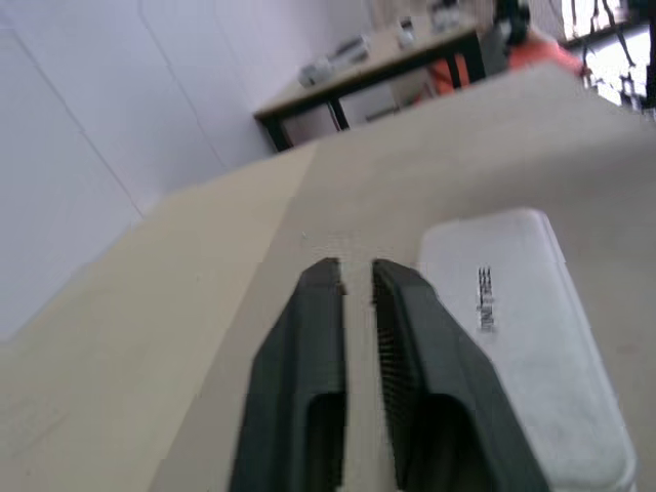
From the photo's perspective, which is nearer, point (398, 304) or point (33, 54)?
point (398, 304)

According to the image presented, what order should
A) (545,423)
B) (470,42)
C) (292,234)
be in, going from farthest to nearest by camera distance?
(470,42) → (292,234) → (545,423)

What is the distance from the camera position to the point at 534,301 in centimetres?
20.4

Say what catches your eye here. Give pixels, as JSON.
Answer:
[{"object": "dark desk", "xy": [383, 75]}]

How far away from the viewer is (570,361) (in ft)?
0.565

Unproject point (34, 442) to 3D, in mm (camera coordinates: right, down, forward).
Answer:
(-221, 146, 301)

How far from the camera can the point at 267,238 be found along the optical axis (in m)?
0.475

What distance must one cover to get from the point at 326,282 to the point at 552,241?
0.705 ft

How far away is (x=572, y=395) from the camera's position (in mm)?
160

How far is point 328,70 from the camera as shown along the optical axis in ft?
3.740

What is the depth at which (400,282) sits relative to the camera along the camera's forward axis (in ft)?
0.259

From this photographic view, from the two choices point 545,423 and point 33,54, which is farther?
point 33,54

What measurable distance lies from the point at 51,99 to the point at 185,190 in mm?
290

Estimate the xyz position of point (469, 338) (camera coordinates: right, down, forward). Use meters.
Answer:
(0.025, 0.016, 0.071)

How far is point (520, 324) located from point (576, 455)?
2.57 inches

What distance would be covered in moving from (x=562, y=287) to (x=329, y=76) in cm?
107.6

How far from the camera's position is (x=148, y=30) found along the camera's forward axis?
884mm

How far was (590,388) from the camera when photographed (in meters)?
0.160
